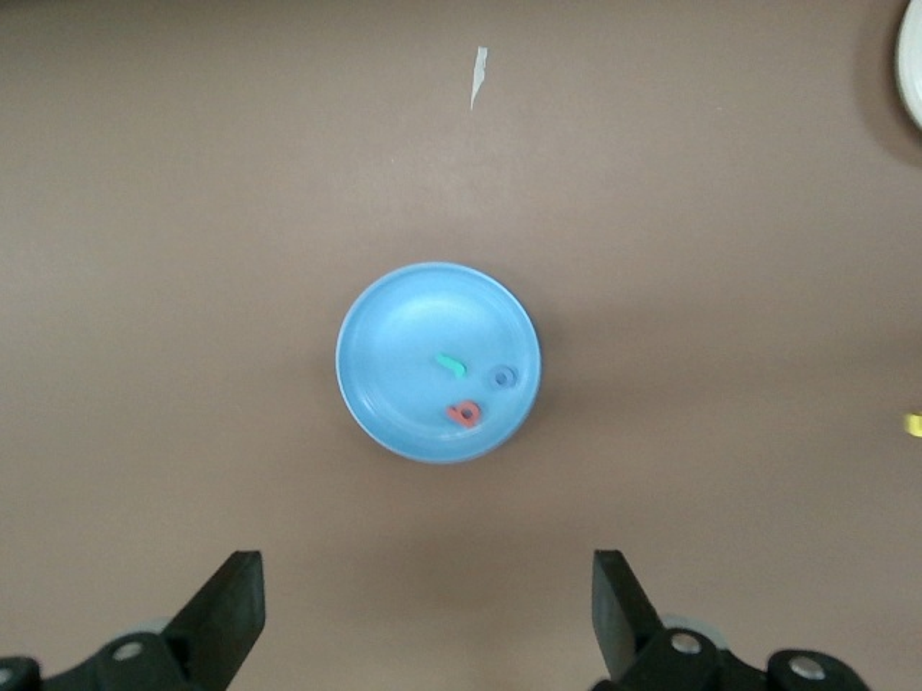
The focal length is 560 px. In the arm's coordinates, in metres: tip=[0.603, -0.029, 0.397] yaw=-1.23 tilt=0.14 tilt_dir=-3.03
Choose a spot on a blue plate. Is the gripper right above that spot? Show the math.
Blue plate: pixel (437, 349)
Where the gripper would land: (467, 324)
Gap right in the image ≈ -0.031 m
Gap up in the image ≈ -0.024 m
Image right, in the arm's axes = (cos(yaw), sin(yaw)) = (cos(-1.23), sin(-1.23)) = (0.334, -0.942)
Image up, in the arm's axes = (-sin(yaw), cos(yaw)) = (0.942, 0.334)
Move = gap right × image right + gap up × image up = -0.031 × (0.334, -0.942) + (-0.024) × (0.942, 0.334) = (-0.033, 0.021) m
New position = tip + move = (0.603, -0.029) + (-0.033, 0.021) = (0.570, -0.008) m
Distance to move = √((-0.033)² + 0.021²) = 0.039 m
Lined up (within 0.02 m)? 0.039 ≥ 0.02, so no
